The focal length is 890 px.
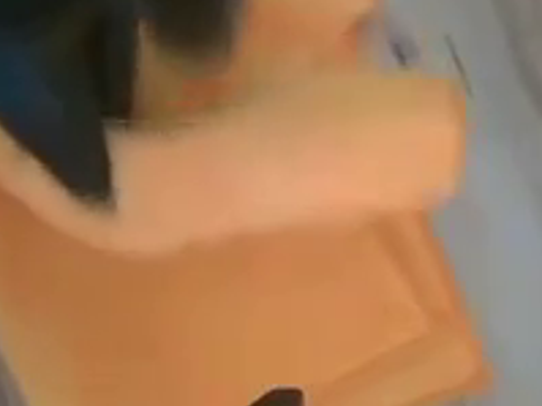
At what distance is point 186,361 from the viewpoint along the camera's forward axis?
312 millimetres

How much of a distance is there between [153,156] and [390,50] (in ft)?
0.469

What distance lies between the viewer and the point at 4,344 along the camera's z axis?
12.24 inches

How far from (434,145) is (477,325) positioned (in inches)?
3.56

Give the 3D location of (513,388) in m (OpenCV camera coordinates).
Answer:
(0.089, 0.068, 0.315)

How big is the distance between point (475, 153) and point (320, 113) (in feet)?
0.354

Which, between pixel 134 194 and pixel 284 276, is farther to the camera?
pixel 284 276

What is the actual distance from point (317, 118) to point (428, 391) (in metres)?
0.117

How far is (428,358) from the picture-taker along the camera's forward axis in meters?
0.316

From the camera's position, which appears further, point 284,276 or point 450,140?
point 284,276

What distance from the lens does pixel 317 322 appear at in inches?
12.52

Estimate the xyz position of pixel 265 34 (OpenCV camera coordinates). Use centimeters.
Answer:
(-0.1, -6.4, 34.5)

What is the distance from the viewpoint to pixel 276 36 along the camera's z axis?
0.345 m

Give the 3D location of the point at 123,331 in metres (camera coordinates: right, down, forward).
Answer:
(-0.050, 0.045, 0.314)

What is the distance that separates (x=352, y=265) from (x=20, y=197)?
0.390ft

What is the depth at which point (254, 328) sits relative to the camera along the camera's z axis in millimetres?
317

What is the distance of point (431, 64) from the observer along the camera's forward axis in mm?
351

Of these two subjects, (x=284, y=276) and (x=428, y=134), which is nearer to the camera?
(x=428, y=134)

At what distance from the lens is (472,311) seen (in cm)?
32.3

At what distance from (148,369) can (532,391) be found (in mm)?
138

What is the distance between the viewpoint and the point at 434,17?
1.172ft
